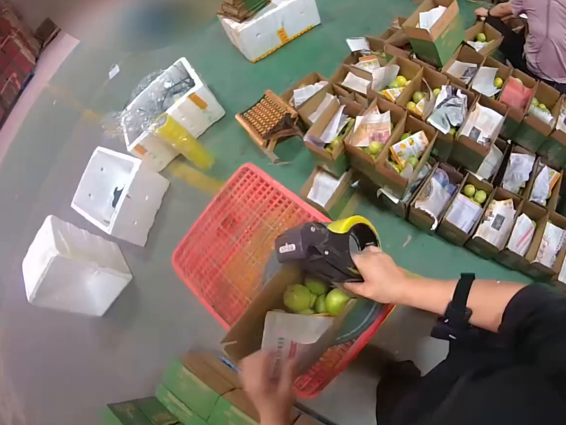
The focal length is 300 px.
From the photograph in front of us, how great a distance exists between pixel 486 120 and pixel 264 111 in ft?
3.46

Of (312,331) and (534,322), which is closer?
(534,322)

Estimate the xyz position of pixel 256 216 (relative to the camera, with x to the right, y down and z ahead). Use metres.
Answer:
(-0.074, 0.010, 0.829)

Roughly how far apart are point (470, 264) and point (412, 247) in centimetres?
29.7

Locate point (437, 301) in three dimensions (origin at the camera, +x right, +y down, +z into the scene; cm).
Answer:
(20.5, 12.6, 36.0)

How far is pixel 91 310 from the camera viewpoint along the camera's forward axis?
1.67 meters

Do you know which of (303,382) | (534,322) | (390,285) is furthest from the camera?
(303,382)

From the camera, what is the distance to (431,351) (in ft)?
2.95

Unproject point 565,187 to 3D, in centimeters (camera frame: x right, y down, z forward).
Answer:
(138.0, -9.1, 99.5)

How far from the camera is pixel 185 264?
0.86 m

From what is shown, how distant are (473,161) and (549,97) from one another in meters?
0.48

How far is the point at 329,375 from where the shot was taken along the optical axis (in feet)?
2.10

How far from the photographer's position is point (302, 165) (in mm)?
1631

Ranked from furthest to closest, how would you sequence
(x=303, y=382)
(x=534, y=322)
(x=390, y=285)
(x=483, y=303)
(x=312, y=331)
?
(x=303, y=382), (x=312, y=331), (x=390, y=285), (x=483, y=303), (x=534, y=322)

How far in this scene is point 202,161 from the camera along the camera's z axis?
5.567ft

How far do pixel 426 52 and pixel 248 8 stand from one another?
116.9 centimetres

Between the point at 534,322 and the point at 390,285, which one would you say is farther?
the point at 390,285

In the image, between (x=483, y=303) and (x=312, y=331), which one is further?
(x=312, y=331)

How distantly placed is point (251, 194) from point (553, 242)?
1197 millimetres

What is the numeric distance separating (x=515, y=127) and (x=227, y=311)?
4.241 ft

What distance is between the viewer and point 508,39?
3.735ft

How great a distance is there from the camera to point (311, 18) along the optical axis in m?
1.87

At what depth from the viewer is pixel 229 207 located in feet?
2.86
